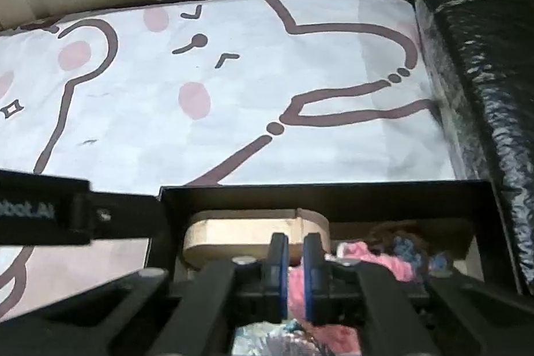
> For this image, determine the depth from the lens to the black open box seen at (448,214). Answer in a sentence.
Its depth is about 25.9 cm.
